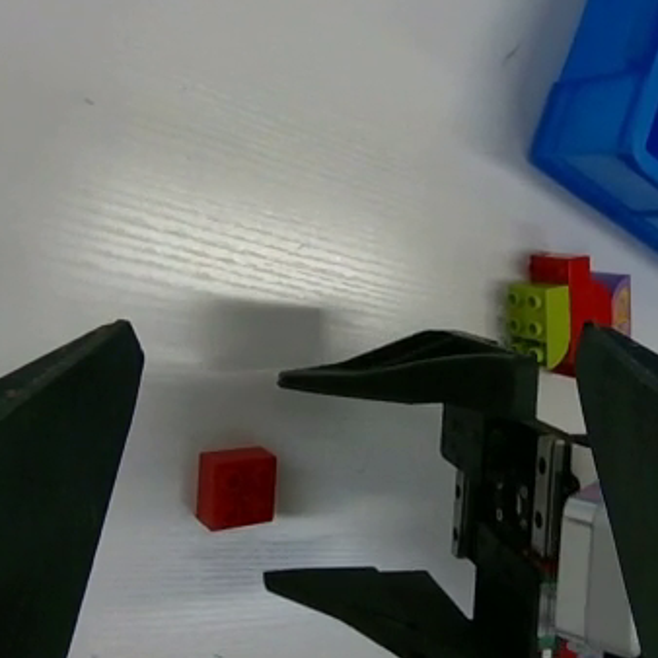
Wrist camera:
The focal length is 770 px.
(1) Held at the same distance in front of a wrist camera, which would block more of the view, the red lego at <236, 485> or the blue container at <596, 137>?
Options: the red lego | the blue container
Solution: the blue container
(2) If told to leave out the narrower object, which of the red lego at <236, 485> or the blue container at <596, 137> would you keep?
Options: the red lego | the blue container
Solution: the blue container
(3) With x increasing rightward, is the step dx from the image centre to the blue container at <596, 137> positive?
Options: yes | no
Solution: yes
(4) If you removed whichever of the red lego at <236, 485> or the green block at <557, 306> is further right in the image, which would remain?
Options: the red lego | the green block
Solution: the red lego
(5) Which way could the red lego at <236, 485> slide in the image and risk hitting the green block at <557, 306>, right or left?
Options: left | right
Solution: right
